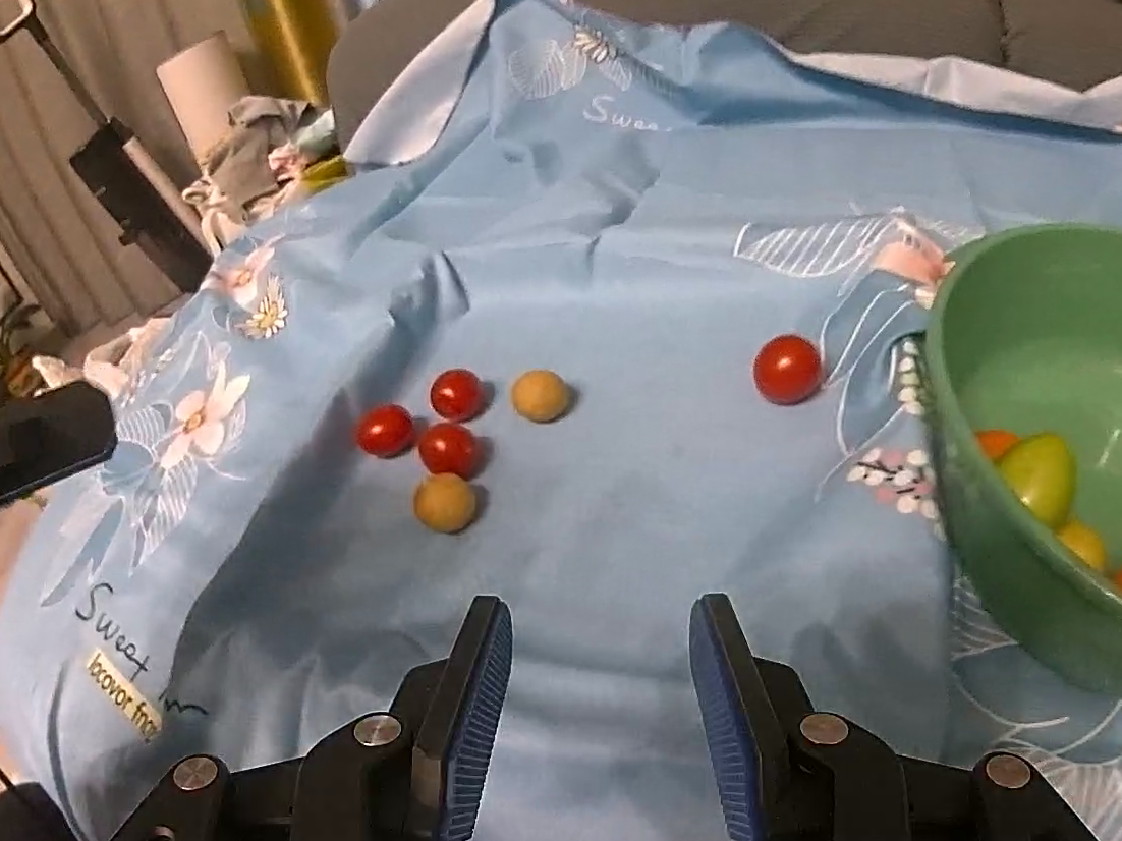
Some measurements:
> In a camera frame with z pointing forward, is the z-offset from the green mango to the cherry tomato @ (787, 366) positive or negative?
positive
> Seen by the camera, which item is not farther right, the green mango or the cherry tomato @ (787, 366)?
the cherry tomato
> If someone blew on the green mango from the side facing away from the middle of the photo, which way would it drift in the image, right or left?
left
> Would the lens need a shorter focus distance for the green mango than for the red tomato @ (447, 448)?
yes
> A person faces the camera. To push the red tomato @ (447, 448) toward the cherry tomato @ (787, 366), which way should they slide it, their left or right?
left
